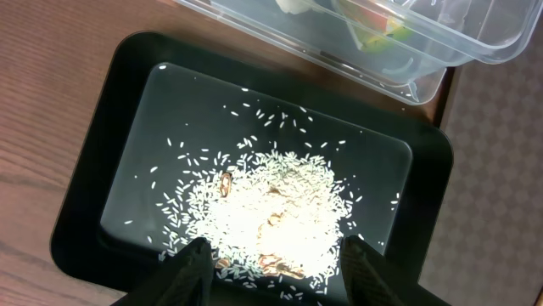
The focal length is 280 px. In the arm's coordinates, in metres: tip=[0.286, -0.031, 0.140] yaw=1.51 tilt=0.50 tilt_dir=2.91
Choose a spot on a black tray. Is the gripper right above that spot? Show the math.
Black tray: pixel (394, 153)
Spot straight below the gripper: (256, 198)
Offset right in the picture ~ 0.126 m
Offset up in the picture ~ 0.042 m
Picture right, in the arm's axes = (cos(yaw), sin(yaw)) = (cos(1.51), sin(1.51)) = (0.061, 0.998)
Picture up, in the arm's axes = (-sin(yaw), cos(yaw)) = (-0.998, 0.061)
Move = offset right * picture right + offset up * picture up = 0.126 * (0.061, 0.998) + 0.042 * (-0.998, 0.061) = (-0.034, 0.128) m
Target = tip + move = (0.286, -0.031) + (-0.034, 0.128) = (0.252, 0.097) m
Length of the move = sqrt((-0.034)**2 + 0.128**2) = 0.132 m
Lined up (within 0.02 m)? 0.132 >= 0.02, so no
